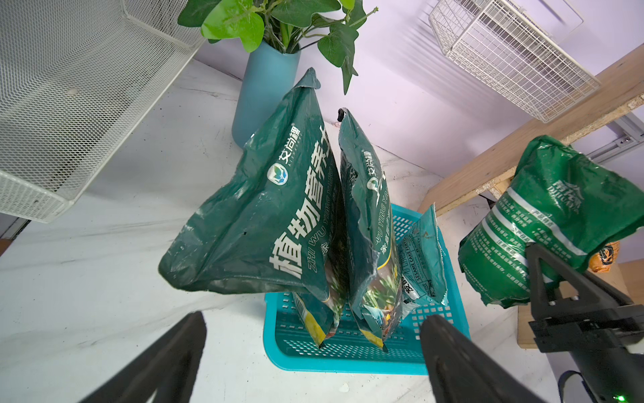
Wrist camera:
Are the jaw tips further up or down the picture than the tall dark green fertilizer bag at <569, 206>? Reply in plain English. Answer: The jaw tips are further down in the picture.
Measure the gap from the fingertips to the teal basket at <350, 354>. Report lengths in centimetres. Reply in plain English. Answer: Estimated at 25.6 centimeters.
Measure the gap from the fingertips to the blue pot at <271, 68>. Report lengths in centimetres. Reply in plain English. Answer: Estimated at 35.1 centimeters.
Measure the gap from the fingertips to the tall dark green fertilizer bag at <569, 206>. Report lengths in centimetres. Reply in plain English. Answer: Estimated at 32.9 centimeters.
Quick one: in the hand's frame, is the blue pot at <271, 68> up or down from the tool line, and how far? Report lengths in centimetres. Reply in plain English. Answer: In gripper coordinates, the vertical correction needed to align with the blue pot at <271, 68> is 9.9 centimeters up.
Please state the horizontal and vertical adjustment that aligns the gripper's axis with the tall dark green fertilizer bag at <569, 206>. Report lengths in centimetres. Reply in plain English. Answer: The gripper should go 28.4 centimeters to the right and 3.5 centimeters down.
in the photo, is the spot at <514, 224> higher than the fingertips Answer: Yes.
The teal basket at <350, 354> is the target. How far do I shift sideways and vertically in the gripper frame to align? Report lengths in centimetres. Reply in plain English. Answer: The in-plane displacement from the gripper axis to the teal basket at <350, 354> amounts to 4.2 centimeters to the right and 22.2 centimeters down.
